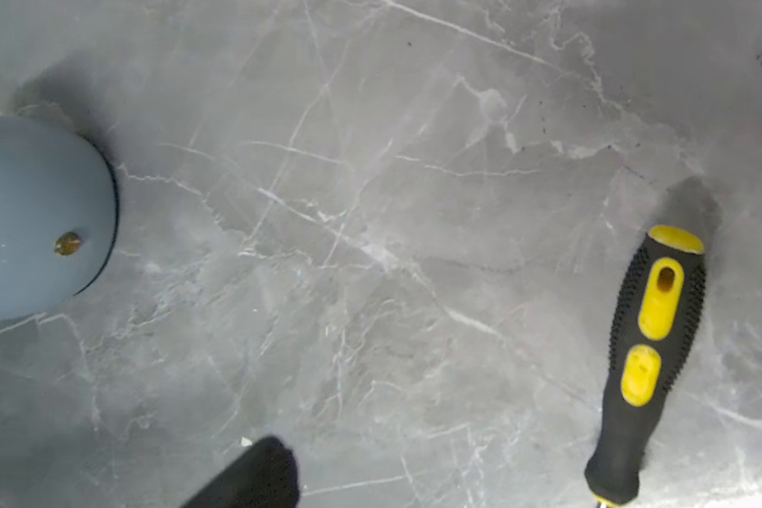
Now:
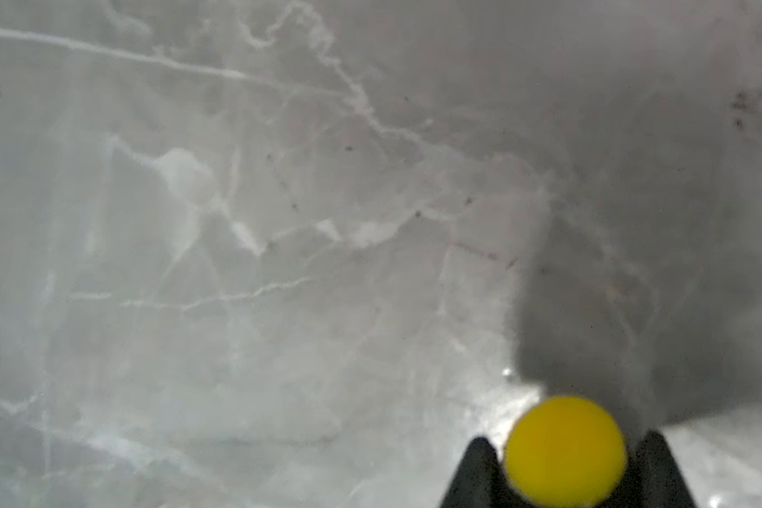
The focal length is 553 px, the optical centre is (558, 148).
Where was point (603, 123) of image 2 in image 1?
[717, 119]
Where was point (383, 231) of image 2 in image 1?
[587, 152]
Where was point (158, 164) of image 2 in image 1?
[479, 95]
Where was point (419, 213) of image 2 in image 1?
[609, 146]
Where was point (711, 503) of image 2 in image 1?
[731, 352]
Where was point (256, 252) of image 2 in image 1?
[513, 151]
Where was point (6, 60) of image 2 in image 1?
[421, 30]
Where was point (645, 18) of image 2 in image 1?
[748, 74]
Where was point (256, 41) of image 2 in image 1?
[555, 46]
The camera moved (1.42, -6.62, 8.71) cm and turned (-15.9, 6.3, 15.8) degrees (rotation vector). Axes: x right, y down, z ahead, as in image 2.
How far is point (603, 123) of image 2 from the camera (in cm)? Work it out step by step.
In image 1: (717, 119)
Lens distortion: small
Without the rotation = (717, 119) rotated by (15.9, -6.3, -15.8) degrees = (625, -73)
Disparity in y = -73 − 123 = -196 px
Pixels from centre = -73 − 148 = -221 px
Depth = (focal length × move down − pixels from centre × move ahead) / disparity = (553 × (-6.62) − (-221) × 8.71) / (-196) = (-3660.86 − (-1924.91)) / (-196) = -1735.95 / (-196) = 8.9 cm
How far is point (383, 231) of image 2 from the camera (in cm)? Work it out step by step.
In image 1: (587, 152)
Lens distortion: small
Without the rotation = (587, 152) rotated by (15.9, -6.3, -15.8) degrees = (505, -3)
Disparity in y = -3 − 231 = -234 px
Pixels from centre = -3 − 148 = -151 px
Depth = (focal length × move down − pixels from centre × move ahead) / disparity = (553 × (-6.62) − (-151) × 8.71) / (-234) = (-3660.86 − (-1315.21)) / (-234) = -2345.65 / (-234) = 10.0 cm
